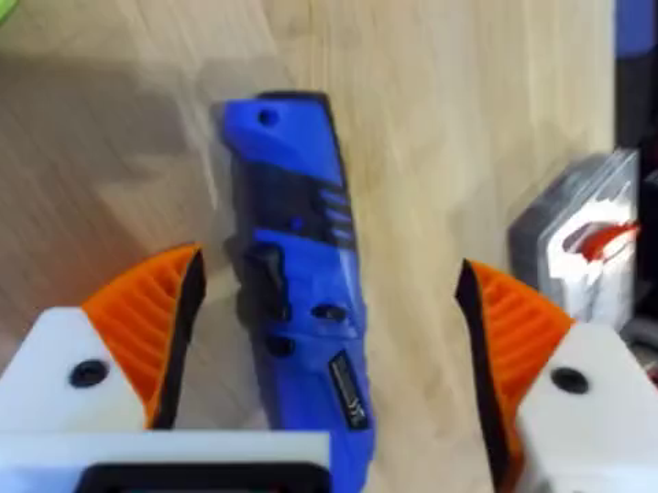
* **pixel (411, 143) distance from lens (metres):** 0.27
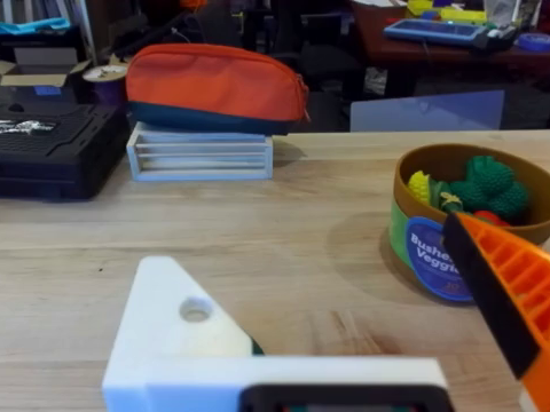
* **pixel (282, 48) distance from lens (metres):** 2.19
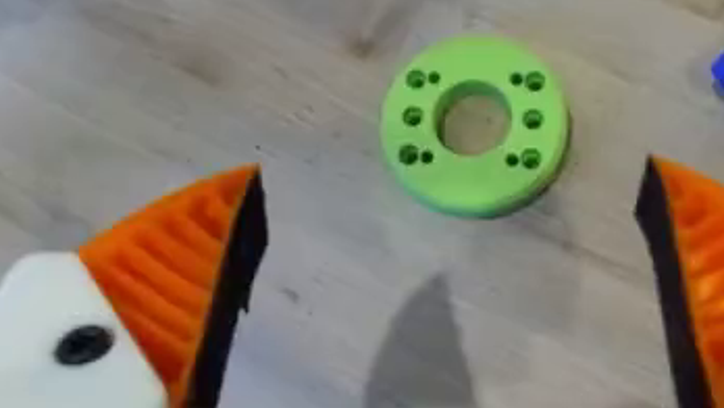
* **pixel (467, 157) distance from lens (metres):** 0.35
